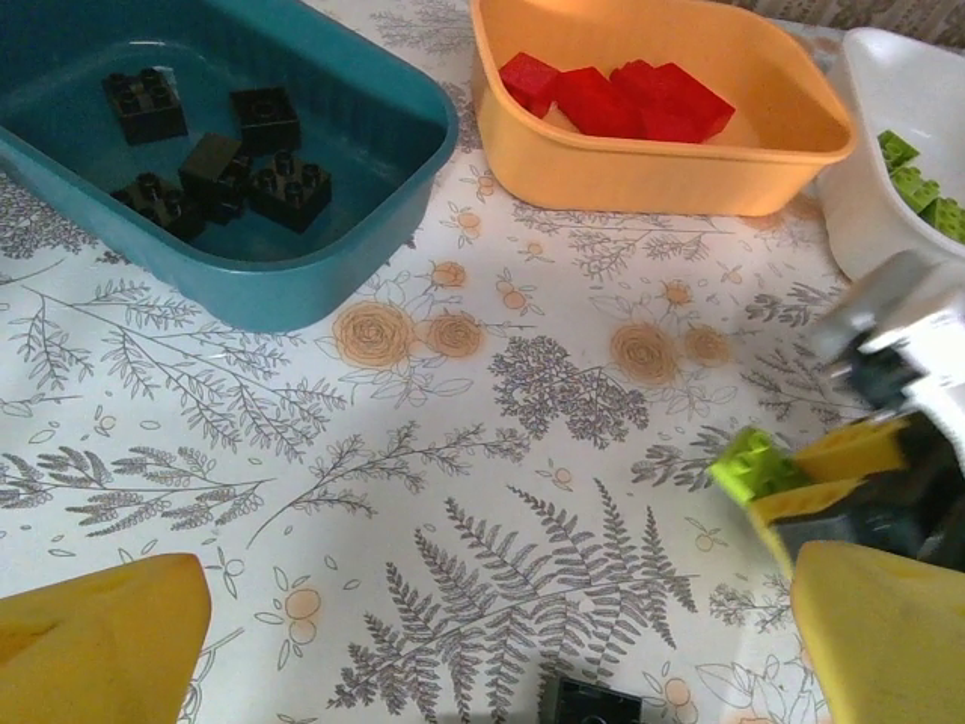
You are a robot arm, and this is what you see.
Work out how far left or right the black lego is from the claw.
38 mm to the right.
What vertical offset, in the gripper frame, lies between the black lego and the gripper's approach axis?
130 mm down.
